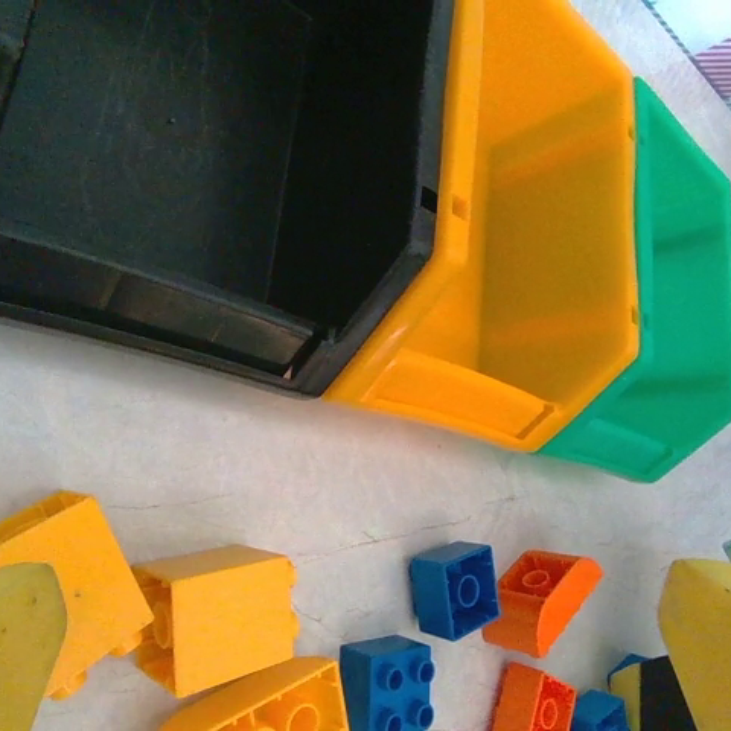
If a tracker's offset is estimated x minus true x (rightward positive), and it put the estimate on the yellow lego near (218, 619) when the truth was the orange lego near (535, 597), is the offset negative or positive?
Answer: negative
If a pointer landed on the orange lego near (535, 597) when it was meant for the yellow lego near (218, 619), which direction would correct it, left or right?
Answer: left
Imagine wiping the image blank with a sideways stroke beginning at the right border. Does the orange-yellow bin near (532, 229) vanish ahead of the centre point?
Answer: yes
